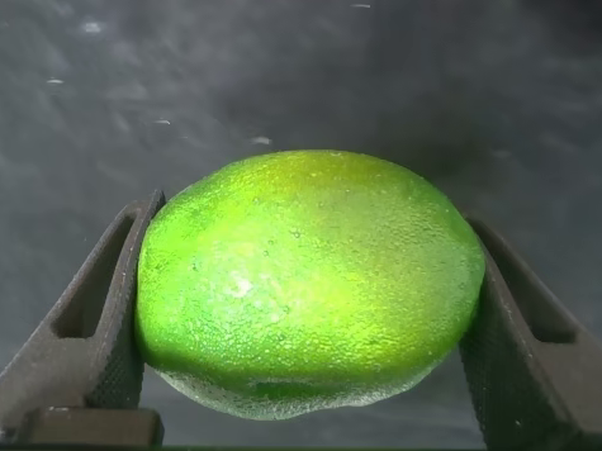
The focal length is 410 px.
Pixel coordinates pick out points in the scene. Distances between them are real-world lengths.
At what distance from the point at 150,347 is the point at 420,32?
0.12 metres

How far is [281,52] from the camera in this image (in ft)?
0.42

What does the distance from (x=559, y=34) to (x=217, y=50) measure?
0.340 ft

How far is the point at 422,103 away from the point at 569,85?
0.05 meters

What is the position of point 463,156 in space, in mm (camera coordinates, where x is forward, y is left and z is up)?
(150, -57, 24)

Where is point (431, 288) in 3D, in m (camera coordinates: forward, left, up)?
(0.082, -0.025, -0.012)

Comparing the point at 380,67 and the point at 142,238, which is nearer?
the point at 142,238

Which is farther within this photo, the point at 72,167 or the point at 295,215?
the point at 72,167

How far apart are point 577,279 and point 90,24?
20.4 centimetres

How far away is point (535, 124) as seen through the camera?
0.14 meters

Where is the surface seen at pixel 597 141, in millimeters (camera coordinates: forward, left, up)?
(148, -100, 29)

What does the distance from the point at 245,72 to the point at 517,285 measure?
0.10 m

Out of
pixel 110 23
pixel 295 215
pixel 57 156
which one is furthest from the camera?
pixel 57 156

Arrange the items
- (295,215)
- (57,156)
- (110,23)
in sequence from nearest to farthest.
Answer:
(295,215) < (110,23) < (57,156)

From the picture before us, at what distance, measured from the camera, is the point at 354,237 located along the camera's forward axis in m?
0.08

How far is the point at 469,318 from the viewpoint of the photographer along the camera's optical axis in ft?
0.30

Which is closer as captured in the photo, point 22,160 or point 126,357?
point 126,357

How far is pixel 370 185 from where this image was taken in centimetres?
8.7

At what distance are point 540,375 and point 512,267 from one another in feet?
0.09

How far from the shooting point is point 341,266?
0.08 m

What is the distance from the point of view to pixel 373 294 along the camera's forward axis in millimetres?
76

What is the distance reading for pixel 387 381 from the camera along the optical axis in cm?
8.1

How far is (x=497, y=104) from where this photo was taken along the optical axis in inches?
5.53
